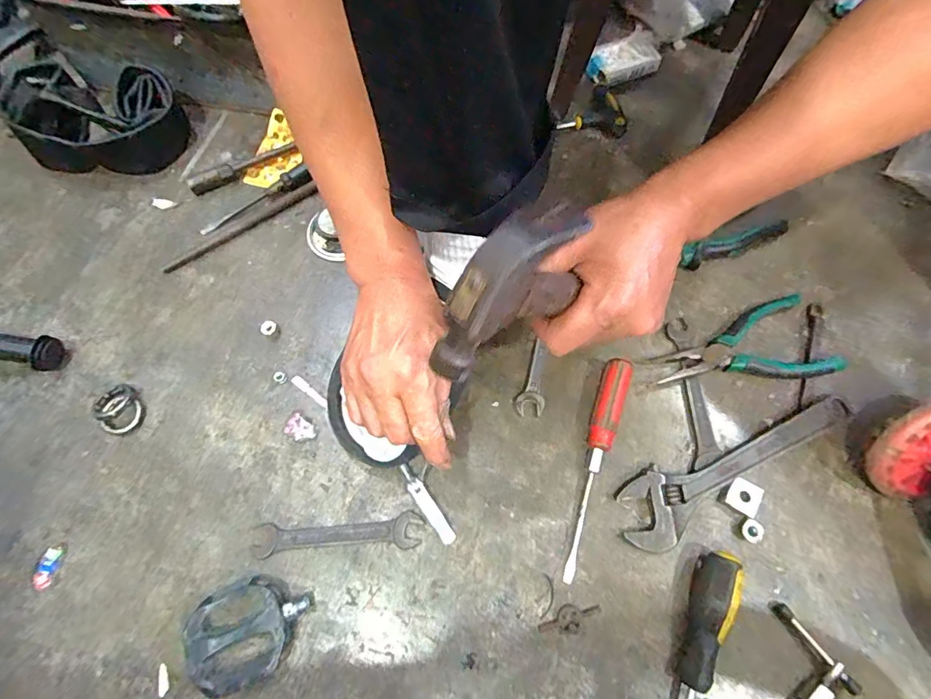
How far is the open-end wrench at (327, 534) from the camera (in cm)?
41.0
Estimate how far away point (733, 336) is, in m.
0.456
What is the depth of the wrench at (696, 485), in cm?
43.2
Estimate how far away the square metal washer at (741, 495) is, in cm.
42.4
